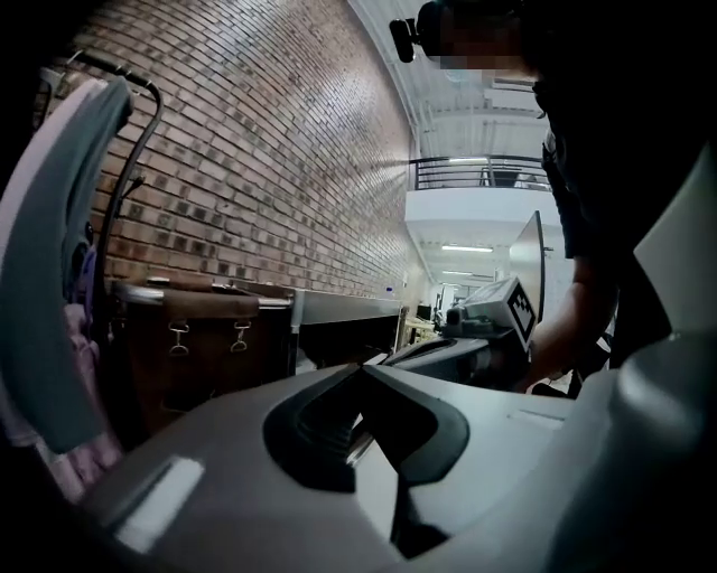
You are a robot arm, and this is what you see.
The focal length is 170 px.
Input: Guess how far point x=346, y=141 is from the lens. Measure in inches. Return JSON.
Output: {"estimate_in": 45.4}
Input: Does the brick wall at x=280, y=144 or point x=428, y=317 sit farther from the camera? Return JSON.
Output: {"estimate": "point x=428, y=317"}
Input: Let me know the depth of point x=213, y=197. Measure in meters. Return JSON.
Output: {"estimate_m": 0.482}
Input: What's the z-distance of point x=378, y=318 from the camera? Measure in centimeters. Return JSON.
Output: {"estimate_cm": 101.4}
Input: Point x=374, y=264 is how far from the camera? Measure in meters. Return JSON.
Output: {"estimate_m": 1.865}
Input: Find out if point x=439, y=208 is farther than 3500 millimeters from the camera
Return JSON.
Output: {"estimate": false}
